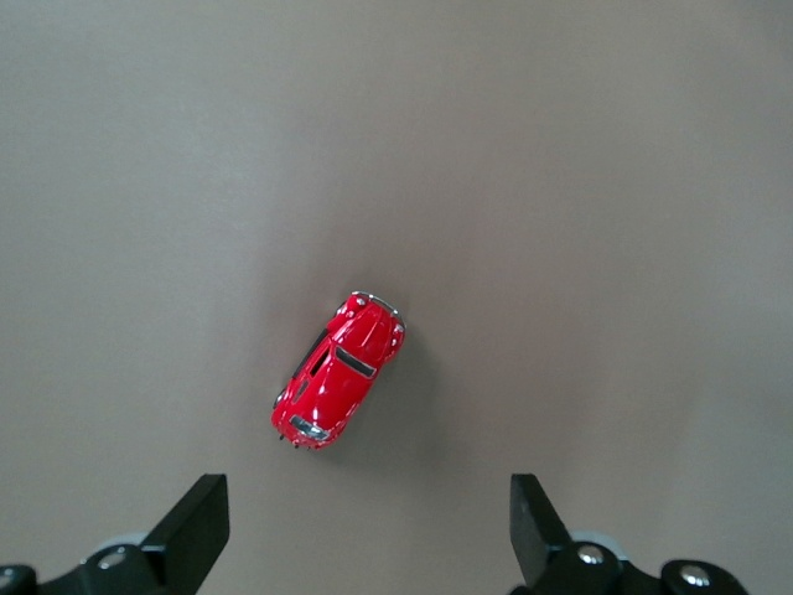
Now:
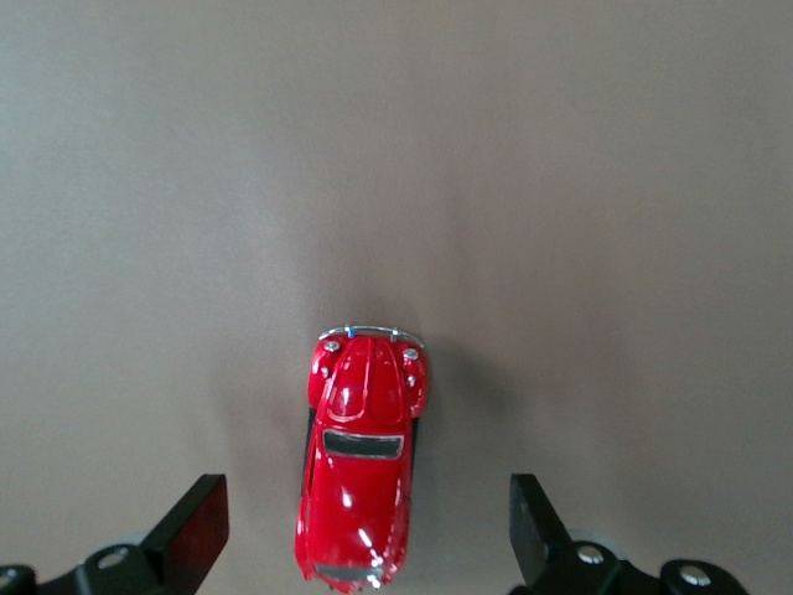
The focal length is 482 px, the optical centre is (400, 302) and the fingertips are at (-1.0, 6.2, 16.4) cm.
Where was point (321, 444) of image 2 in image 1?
[332, 352]
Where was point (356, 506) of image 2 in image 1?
[335, 395]
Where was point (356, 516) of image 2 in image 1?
[332, 400]
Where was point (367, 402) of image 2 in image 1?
[366, 342]
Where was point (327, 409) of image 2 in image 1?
[343, 335]
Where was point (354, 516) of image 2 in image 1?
[331, 400]
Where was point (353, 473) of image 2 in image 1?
[342, 376]
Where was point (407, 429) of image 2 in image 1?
[379, 366]
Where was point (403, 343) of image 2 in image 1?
[397, 320]
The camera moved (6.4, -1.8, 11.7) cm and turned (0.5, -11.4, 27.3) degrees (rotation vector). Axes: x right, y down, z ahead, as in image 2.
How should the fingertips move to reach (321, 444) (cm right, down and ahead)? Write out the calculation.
In image 1: (332, 352)
Lens distortion: small
With the camera's turn undone = (332, 352) rotated by (-0.5, 11.4, -27.3) degrees = (456, 359)
Disparity in x = 456 − 321 = 135 px
Pixels from centre = 456 − 400 = 56 px
Depth = (focal length × move right − pixels from centre × move ahead) ÷ disparity = (482 × 6.4 − 56 × 11.7) ÷ 135 = (3084.8 − 655.2) ÷ 135 = 2429.6 ÷ 135 = 18.0 cm
Right of the camera = (x − centre x) × depth ÷ focal length = (321 − 400) × 18.0 ÷ 482 = -3.0 cm
Down from the camera = (y − centre y) × depth ÷ focal length = (444 − 302) × 18.0 ÷ 482 = 5.3 cm
Offset = (right, down, depth) − fingertips = (-3.0, 5.3, 18.0) − (-1.0, 6.2, 16.4) = (-2.0, -0.9, 1.6) cm
Between the fingers? no
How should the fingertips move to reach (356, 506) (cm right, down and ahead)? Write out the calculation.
In image 1: (335, 395)
Lens distortion: small
With the camera's turn undone = (335, 395) rotated by (-0.5, 11.4, -27.3) degrees = (479, 396)
Disparity in x = 479 − 356 = 123 px
Pixels from centre = 479 − 400 = 79 px
Depth = (focal length × move right − pixels from centre × move ahead) ÷ disparity = (482 × 6.4 − 79 × 11.7) ÷ 123 = (3084.8 − 924.3) ÷ 123 = 2160.5 ÷ 123 = 17.6 cm
Right of the camera = (x − centre x) × depth ÷ focal length = (356 − 400) × 17.6 ÷ 482 = -1.6 cm
Down from the camera = (y − centre y) × depth ÷ focal length = (506 − 302) × 17.6 ÷ 482 = 7.4 cm
Offset = (right, down, depth) − fingertips = (-1.6, 7.4, 17.6) − (-1.0, 6.2, 16.4) = (-0.6, 1.2, 1.2) cm
Between the fingers? maybe
